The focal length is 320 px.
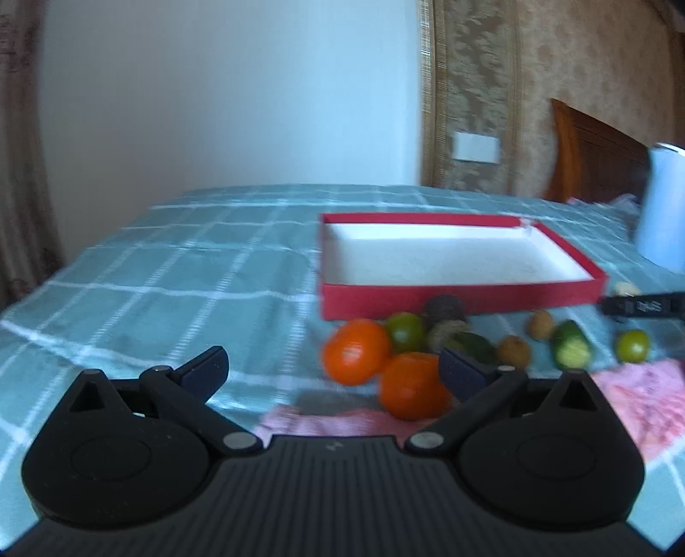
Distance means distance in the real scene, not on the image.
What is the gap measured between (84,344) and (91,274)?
0.525 feet

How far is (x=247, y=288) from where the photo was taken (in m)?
0.301

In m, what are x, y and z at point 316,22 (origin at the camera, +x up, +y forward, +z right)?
(0.720, 0.719, -0.052)

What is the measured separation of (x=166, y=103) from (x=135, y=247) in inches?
23.11

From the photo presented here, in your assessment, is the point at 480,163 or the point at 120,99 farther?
the point at 480,163

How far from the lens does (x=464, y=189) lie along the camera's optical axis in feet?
3.104

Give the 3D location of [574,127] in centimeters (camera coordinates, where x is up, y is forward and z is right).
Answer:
(57.0, 90.6, 95.7)

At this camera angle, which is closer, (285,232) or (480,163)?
(285,232)

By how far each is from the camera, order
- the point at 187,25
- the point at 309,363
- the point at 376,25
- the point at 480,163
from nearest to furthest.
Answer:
the point at 309,363
the point at 187,25
the point at 376,25
the point at 480,163

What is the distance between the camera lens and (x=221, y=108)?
780mm

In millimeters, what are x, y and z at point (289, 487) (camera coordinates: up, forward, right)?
(-38, 46, -8)

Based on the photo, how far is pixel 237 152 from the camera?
84.6cm

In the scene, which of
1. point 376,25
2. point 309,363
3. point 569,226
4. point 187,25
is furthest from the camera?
point 376,25

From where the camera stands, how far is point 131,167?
77.9 cm

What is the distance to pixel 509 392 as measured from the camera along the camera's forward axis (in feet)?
0.253

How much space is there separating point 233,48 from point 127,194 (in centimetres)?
53.4

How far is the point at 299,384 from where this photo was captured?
19.4cm

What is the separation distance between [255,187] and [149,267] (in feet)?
1.367

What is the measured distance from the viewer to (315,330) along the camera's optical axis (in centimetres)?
24.5

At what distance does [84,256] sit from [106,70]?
0.695 metres

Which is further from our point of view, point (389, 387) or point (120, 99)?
point (120, 99)

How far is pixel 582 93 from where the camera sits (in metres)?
0.933

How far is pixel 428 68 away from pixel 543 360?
85.3cm
